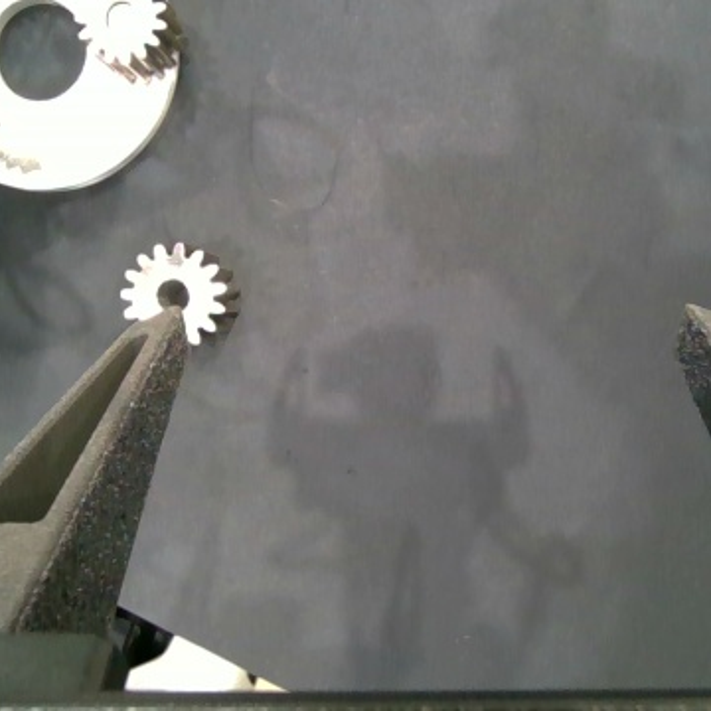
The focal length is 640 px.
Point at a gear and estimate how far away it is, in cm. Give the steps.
Position in the image: (180, 279)
Edges: (129, 270), (235, 313)
Apparent size = sqrt((235 - 129)**2 + (313 - 270)**2) = 114 px
True size ~ 5.7 cm
Distance = focal length * true size / apparent size = 640 * 5.7 / 114 = 32.0 cm
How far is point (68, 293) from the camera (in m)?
0.334
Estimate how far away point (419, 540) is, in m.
0.336
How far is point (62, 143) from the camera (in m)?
0.323
